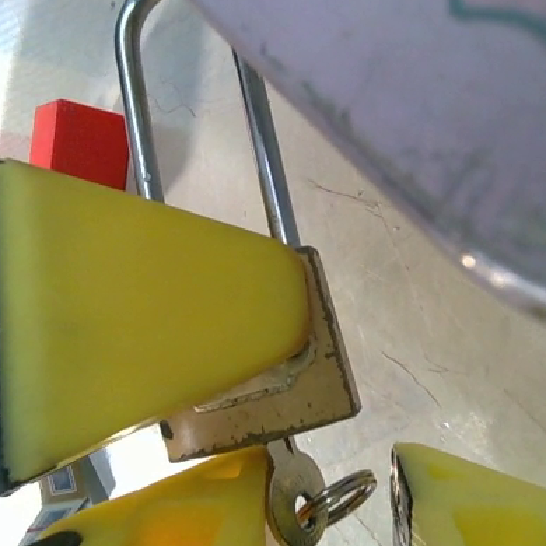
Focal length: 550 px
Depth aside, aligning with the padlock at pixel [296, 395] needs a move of 0.6 cm to the left and 2.1 cm up.
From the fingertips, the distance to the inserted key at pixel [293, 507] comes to 1.4 cm.
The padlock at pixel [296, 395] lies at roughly 7.8 cm from the camera.
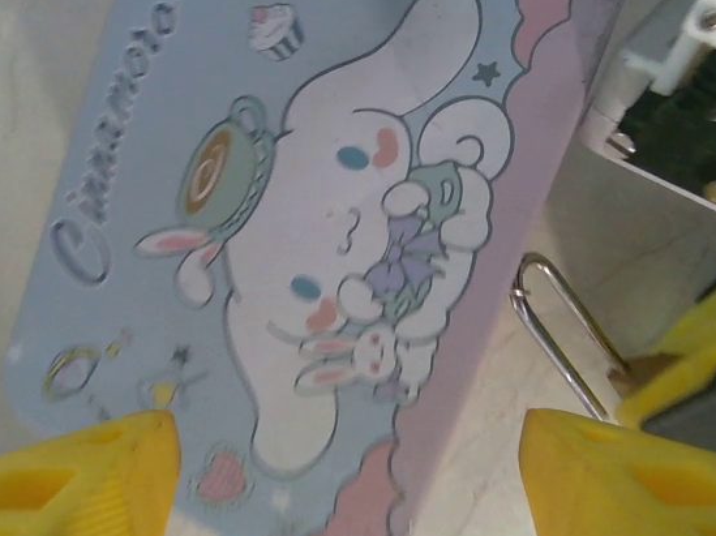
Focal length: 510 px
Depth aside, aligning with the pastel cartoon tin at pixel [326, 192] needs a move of 0.5 cm to the left and 2.8 cm up.
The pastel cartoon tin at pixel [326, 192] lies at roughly 12.7 cm from the camera.
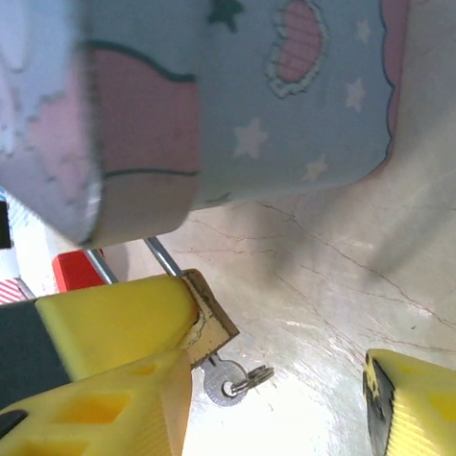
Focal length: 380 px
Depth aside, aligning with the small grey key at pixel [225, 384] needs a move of 1.6 cm to the left and 2.4 cm down.
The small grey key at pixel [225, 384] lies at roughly 11.8 cm from the camera.
